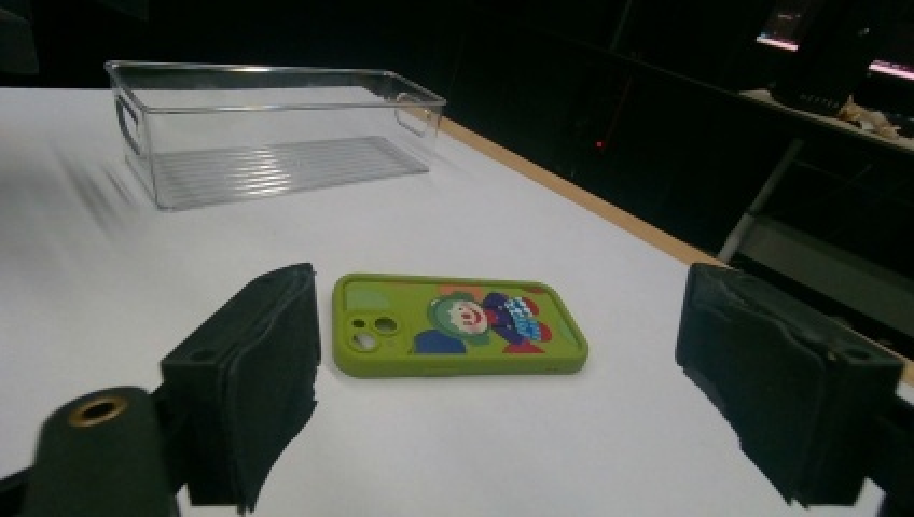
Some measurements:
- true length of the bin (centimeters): 23
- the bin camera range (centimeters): 35
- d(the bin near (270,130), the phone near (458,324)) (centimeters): 21
